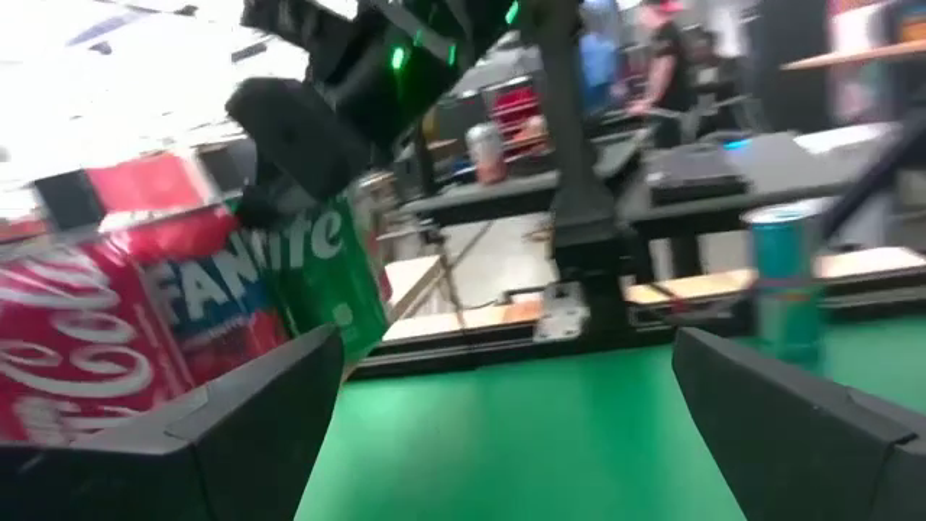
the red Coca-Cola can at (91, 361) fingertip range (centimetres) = 16
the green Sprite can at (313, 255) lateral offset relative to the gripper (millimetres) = 108 to the left
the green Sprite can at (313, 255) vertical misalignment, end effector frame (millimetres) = 40 down
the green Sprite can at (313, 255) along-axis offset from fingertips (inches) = 7
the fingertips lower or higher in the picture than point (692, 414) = higher
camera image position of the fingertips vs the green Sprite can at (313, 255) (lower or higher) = lower
